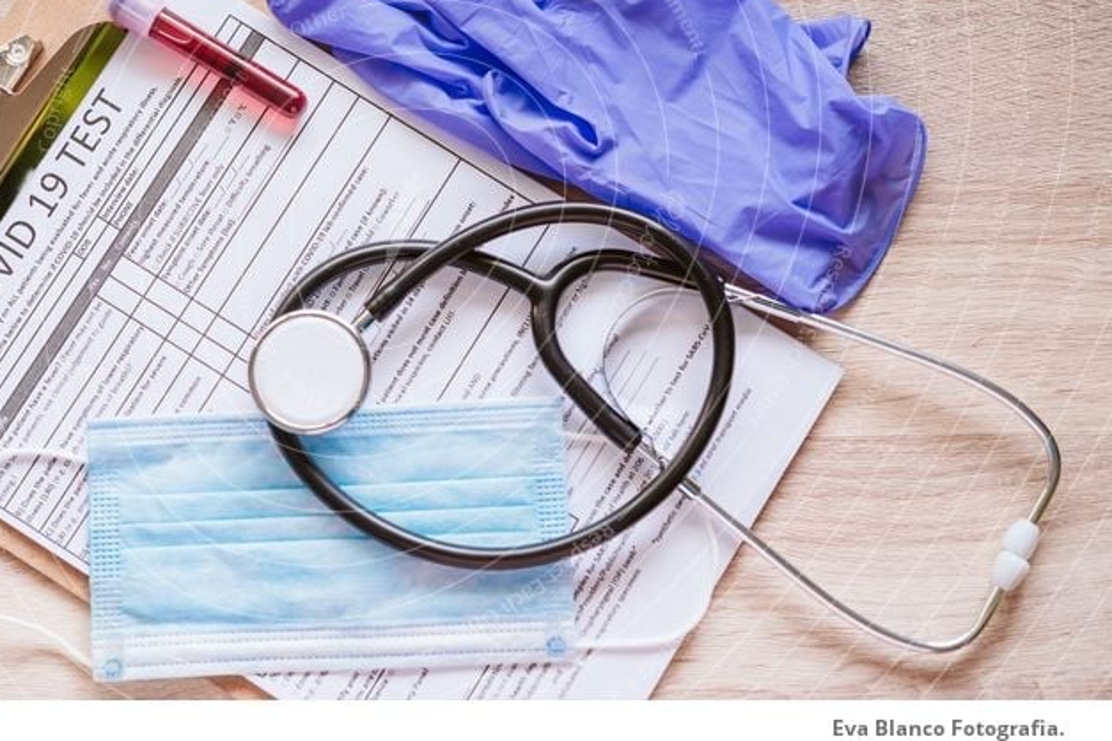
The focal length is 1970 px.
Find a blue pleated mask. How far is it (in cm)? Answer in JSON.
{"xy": [311, 569], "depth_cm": 72.6}
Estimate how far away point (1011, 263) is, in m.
0.743
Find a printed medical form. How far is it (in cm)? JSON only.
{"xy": [215, 273], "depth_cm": 73.6}
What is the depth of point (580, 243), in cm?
73.5
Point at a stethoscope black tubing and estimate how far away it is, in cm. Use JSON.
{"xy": [550, 355], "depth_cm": 70.7}
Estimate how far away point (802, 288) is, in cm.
73.0
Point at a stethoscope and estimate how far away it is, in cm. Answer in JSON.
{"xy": [343, 366], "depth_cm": 70.5}
